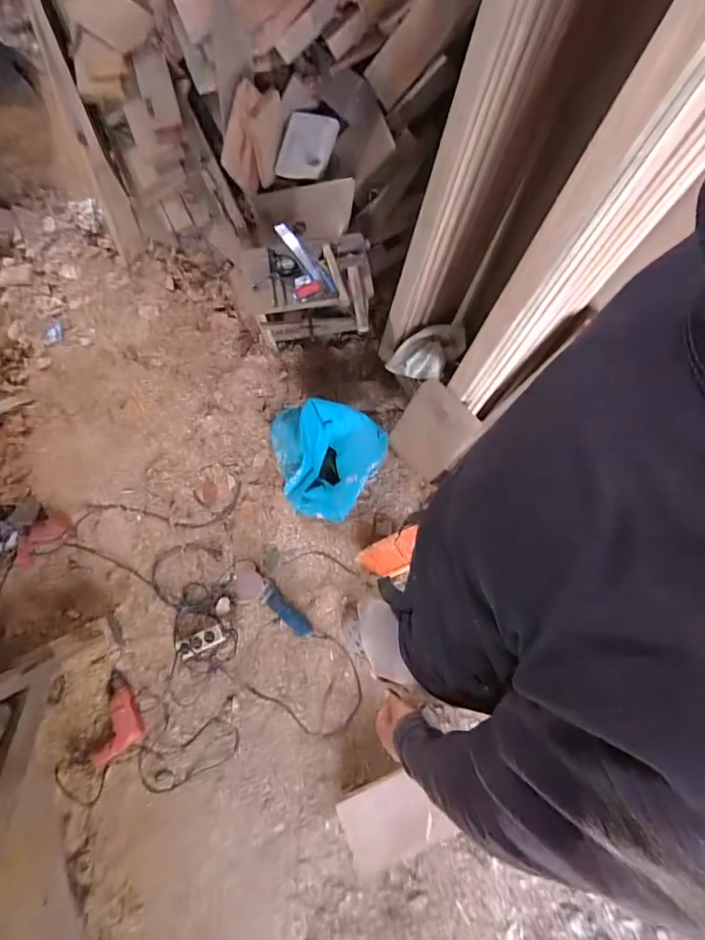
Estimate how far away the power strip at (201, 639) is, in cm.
149.3
